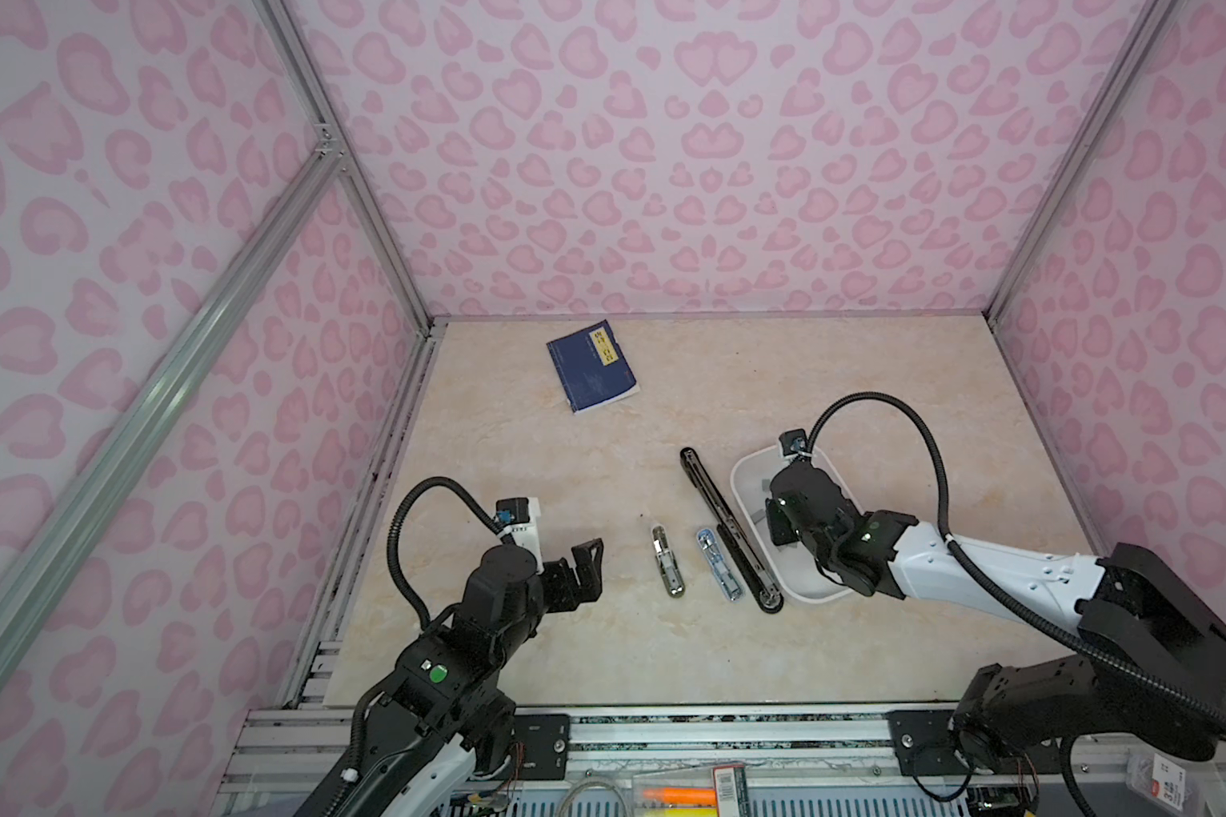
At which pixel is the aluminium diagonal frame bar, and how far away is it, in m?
(172, 379), 0.631 m
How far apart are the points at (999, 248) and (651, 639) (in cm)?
94.5
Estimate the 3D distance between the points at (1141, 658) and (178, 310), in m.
0.972
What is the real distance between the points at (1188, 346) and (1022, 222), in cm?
37.6
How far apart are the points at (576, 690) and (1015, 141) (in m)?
1.072
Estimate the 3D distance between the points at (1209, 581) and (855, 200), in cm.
74.8
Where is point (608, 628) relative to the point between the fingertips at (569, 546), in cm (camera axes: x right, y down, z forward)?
4.9, 12.6, 3.6
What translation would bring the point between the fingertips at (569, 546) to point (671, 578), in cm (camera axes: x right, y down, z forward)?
13.7, 6.7, 6.8
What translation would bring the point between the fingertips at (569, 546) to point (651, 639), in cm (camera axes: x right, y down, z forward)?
10.9, 13.8, 2.8
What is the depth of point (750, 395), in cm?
110.7
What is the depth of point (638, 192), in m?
1.056
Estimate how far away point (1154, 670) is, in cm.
42.0
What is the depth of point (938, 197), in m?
1.060
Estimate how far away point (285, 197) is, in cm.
84.4
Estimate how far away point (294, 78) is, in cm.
86.0
